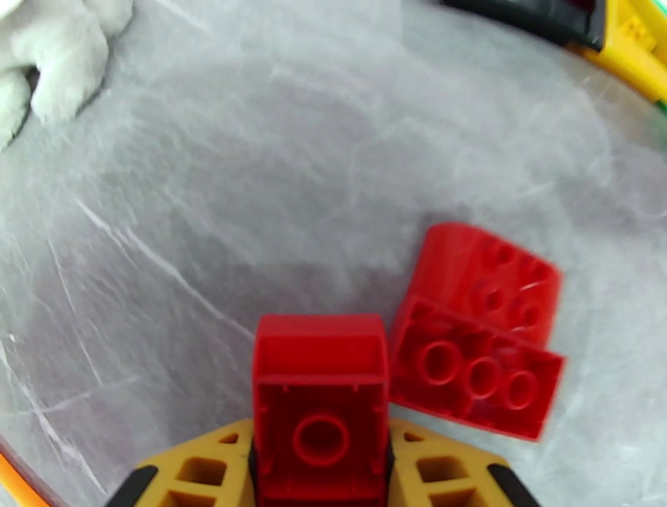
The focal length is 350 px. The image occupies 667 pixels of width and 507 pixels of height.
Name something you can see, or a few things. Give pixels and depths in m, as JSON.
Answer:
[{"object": "small red brick", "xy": [321, 392], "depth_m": 0.078}, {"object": "larger red brick", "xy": [479, 358], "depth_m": 0.098}]

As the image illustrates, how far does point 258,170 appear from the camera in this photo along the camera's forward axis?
13.6 cm

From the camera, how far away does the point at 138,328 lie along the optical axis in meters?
0.12

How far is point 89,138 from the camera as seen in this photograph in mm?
142

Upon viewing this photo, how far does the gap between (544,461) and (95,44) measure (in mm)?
303

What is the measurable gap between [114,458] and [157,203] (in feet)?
0.36

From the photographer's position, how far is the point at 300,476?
0.07 m

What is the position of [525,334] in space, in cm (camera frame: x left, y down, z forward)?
(-6.8, 2.5, 10.3)

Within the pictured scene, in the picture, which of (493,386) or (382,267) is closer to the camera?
(493,386)

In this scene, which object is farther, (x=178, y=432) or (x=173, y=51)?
(x=173, y=51)

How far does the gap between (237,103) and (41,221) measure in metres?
0.12

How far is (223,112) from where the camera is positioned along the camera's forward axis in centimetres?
14.3

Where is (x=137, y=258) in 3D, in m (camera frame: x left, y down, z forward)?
(0.076, -0.001, 0.127)

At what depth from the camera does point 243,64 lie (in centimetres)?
15.0

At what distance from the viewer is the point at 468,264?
10.8 centimetres

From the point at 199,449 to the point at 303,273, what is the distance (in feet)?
0.24

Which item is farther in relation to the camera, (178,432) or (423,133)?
(423,133)

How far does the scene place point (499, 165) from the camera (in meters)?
0.14
